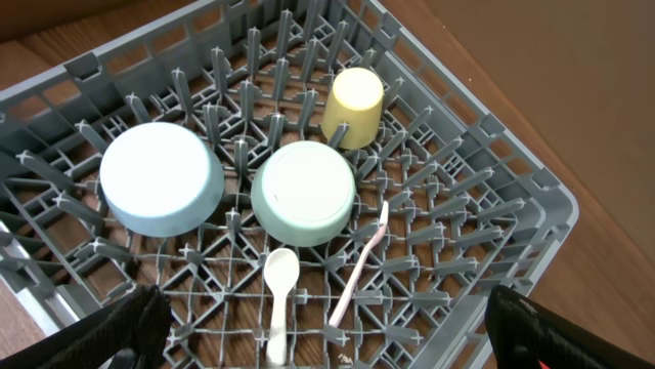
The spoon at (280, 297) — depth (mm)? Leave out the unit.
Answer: 360
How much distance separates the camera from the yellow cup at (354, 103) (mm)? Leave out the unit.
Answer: 370
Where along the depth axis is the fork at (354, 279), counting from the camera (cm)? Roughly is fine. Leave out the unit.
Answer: 38
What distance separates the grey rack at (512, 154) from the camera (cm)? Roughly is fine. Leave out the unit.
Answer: 43
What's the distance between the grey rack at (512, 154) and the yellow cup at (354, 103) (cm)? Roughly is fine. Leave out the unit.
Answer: 22
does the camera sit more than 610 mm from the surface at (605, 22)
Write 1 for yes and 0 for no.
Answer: 0
